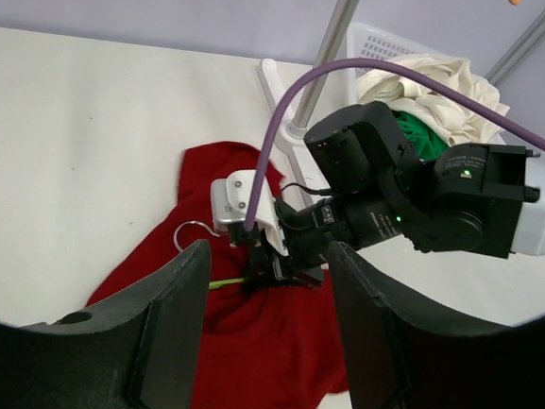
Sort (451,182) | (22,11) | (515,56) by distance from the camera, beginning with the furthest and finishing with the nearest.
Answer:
(515,56) → (22,11) → (451,182)

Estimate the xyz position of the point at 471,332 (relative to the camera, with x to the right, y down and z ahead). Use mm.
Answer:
(34, 21, 61)

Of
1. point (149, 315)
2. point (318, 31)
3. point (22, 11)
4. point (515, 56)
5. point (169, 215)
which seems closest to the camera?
point (149, 315)

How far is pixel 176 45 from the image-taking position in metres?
0.66

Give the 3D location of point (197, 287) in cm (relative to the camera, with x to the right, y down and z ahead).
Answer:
(-2.5, 2.8, 12.3)

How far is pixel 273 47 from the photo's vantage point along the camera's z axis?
71.1 cm

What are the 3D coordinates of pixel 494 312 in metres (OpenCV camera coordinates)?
(0.323, 0.157, 0.527)

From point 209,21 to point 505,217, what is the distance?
22.67 inches

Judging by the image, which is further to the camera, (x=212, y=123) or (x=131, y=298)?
(x=212, y=123)

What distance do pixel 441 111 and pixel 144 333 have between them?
1.985ft

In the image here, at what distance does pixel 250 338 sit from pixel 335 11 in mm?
380

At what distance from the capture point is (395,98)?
0.64 meters

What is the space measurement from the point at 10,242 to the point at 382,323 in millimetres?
433

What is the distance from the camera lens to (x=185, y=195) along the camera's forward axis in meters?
0.47

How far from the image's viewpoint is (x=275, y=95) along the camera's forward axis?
24.98 inches

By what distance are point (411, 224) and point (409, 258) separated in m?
0.28

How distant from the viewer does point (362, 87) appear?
2.075ft

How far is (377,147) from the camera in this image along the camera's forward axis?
27.7 cm

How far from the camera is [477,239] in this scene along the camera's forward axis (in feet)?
0.86

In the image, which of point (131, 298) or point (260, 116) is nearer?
point (131, 298)

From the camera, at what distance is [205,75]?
0.64 metres

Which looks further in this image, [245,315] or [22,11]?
[22,11]

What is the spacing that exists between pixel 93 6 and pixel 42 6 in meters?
0.07
